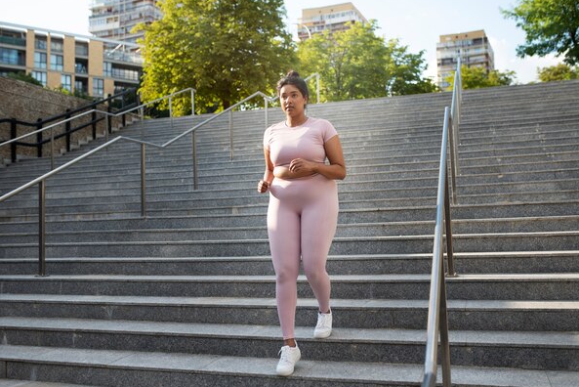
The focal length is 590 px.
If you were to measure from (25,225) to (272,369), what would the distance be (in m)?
4.67

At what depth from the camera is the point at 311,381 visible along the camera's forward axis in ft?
10.4

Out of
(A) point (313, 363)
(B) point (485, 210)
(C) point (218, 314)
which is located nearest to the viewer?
(A) point (313, 363)

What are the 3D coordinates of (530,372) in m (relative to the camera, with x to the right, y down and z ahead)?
(1.26, 0.94, 3.07)

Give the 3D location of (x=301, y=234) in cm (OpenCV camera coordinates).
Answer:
(6, 22, 318)

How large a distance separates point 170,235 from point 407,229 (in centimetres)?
235

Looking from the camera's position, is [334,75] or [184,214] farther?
[334,75]

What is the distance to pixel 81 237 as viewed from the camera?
616 cm

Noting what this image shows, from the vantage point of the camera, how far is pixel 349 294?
13.8 ft

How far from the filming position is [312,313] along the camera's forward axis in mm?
3922

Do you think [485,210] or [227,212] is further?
[227,212]

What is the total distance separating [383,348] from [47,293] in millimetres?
3079

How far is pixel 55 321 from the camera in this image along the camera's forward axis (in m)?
4.46

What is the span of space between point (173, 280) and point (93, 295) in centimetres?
75

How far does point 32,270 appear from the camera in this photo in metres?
5.51

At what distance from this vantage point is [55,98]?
44.3 ft

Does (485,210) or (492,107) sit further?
(492,107)

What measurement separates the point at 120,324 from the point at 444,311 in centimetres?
256

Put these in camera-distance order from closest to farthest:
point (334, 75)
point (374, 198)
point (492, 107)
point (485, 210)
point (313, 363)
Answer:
point (313, 363), point (485, 210), point (374, 198), point (492, 107), point (334, 75)

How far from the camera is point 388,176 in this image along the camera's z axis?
23.4ft

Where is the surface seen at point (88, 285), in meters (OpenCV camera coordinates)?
(-1.67, 0.77, 4.88)

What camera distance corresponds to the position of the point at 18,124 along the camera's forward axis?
11848 millimetres

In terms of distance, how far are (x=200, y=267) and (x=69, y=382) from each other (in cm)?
152
